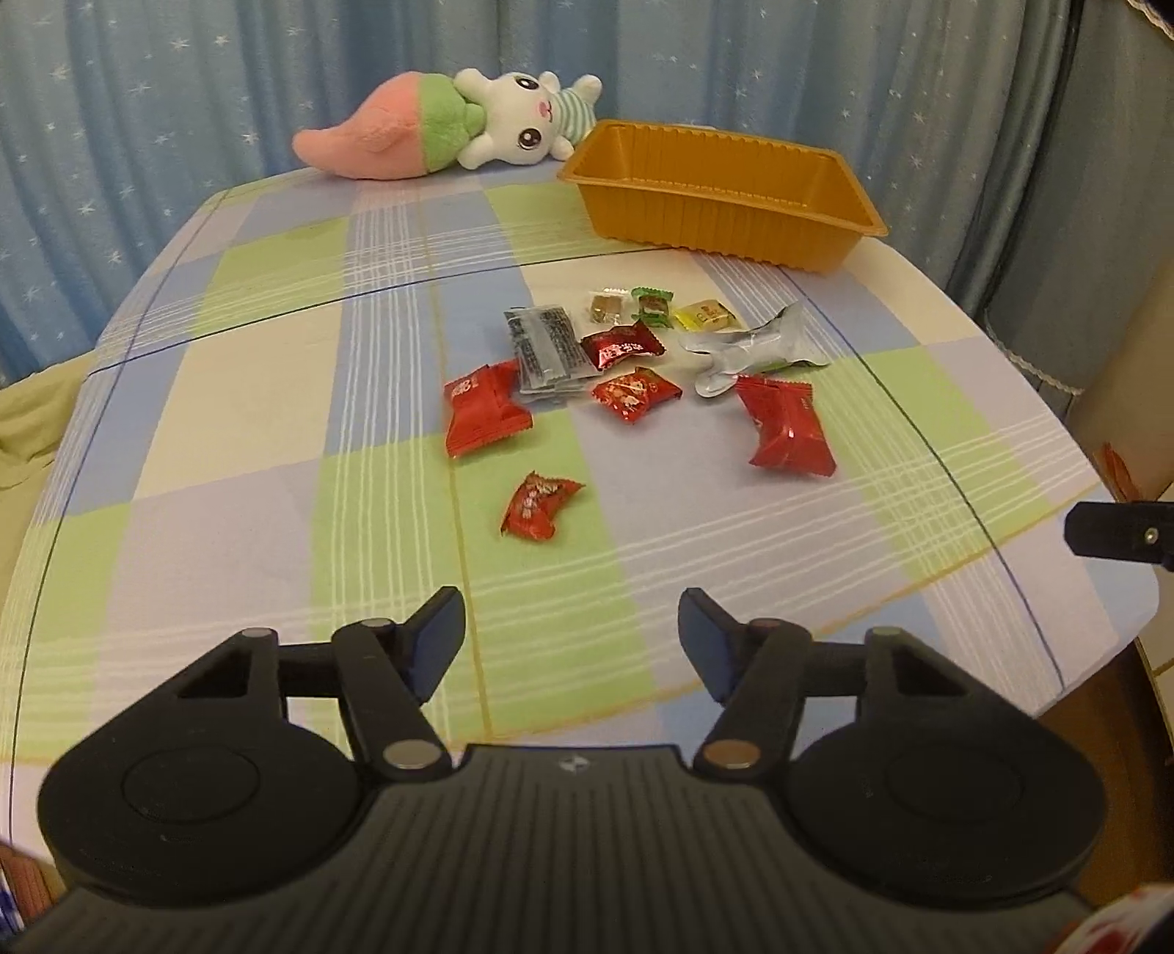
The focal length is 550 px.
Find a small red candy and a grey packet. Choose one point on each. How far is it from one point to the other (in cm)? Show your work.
Small red candy: pixel (538, 505), depth ~ 26.1 cm
Grey packet: pixel (547, 346), depth ~ 32.8 cm
Difference in the image plane ~ 9.1 cm
Depth difference = 32.8 - 26.1 = 6.7 cm
Distance = sqrt(difference in the image plane**2 + depth difference**2) = sqrt(9.1**2 + 6.7**2) = 11.3 cm
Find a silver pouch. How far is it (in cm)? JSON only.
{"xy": [756, 349], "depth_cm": 32.9}
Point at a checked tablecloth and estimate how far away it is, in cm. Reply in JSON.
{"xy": [257, 441], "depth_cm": 30.9}
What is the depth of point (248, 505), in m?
0.276
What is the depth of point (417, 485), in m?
0.287
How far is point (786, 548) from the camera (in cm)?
25.9
